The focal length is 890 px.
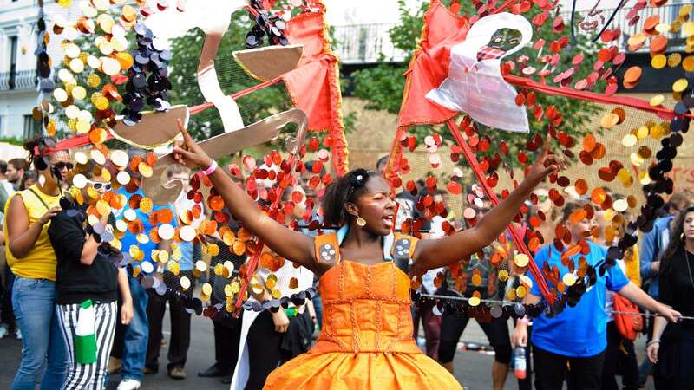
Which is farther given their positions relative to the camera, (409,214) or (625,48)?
(409,214)

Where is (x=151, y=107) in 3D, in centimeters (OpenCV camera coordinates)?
(-94, -42, 426)

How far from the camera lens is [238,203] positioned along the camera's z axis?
3977 millimetres

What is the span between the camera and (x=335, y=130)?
4.79 metres

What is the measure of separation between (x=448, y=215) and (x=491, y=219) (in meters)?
0.89

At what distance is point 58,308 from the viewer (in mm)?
5277

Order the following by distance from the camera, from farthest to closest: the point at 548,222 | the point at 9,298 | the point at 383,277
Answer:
the point at 9,298
the point at 548,222
the point at 383,277

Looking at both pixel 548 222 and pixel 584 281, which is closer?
pixel 584 281

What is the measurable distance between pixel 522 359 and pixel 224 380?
2868mm

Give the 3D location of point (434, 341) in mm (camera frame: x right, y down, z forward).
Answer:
(824, 1381, 8383)

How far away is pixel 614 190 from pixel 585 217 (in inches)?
378

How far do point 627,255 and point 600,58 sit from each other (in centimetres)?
336

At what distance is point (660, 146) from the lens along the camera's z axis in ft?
13.4

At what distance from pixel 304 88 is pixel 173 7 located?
2.69 feet

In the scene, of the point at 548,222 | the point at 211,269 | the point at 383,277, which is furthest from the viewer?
the point at 548,222

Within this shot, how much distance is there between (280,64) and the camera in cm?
468

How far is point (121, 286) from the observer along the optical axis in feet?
20.8

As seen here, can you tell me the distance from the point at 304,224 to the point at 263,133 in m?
0.57

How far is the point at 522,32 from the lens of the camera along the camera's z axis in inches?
167

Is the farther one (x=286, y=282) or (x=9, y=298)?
(x=9, y=298)

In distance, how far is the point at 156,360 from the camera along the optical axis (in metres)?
8.42

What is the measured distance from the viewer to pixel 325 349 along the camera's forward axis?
380 cm

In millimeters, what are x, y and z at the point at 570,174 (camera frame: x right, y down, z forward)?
(1130, -103, 4488)
